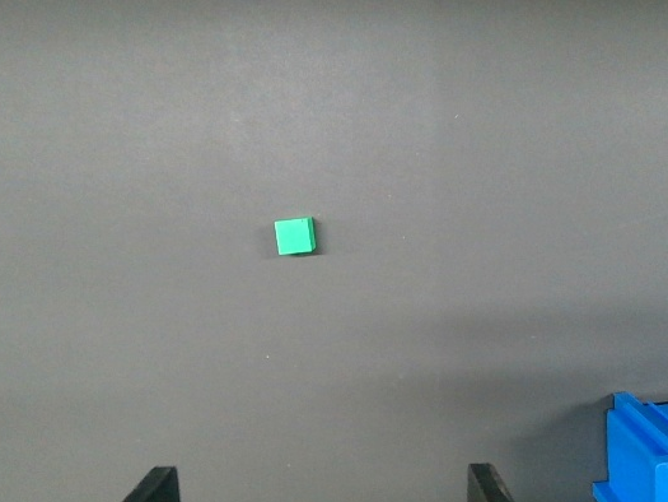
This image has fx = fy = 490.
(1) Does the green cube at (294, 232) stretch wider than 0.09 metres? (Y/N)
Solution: N
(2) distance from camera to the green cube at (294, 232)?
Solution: roughly 20.6 inches
